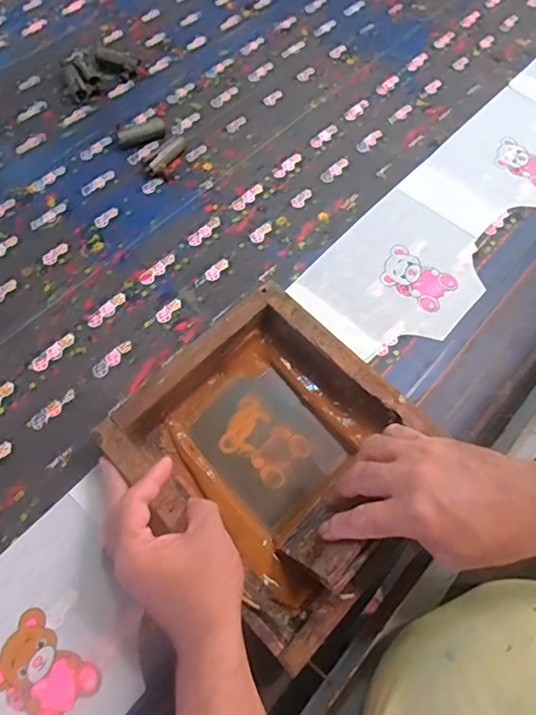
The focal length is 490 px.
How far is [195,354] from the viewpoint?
480mm

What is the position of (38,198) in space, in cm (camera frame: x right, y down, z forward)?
(-29.0, -20.1, 61.8)

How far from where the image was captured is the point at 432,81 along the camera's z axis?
749mm

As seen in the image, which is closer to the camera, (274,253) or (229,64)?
(274,253)

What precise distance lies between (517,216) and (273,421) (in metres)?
0.423

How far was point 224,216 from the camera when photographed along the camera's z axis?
0.613 meters

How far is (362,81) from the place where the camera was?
739 mm

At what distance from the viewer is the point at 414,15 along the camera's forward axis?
0.824m

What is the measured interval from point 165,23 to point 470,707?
0.943 meters

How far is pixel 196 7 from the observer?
809 mm

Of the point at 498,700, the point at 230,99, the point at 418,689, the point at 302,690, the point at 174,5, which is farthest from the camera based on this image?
the point at 174,5

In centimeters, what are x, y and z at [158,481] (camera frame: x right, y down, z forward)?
(-9.1, 10.3, 40.6)

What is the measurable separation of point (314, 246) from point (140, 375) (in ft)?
0.851

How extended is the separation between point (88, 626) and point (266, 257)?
1.365ft

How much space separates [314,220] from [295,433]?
0.279 metres

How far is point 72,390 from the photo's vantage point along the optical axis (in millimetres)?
505

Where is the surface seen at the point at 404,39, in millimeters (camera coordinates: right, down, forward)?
(220, -511, 789)

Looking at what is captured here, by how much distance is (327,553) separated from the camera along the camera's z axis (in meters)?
0.383

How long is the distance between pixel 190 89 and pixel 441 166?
0.378 meters

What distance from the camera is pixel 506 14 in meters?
0.826

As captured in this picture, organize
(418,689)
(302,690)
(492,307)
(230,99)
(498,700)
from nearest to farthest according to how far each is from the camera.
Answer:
(498,700) < (418,689) < (302,690) < (492,307) < (230,99)

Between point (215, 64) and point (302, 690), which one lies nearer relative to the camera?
point (302, 690)

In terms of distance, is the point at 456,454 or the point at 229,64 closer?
the point at 456,454
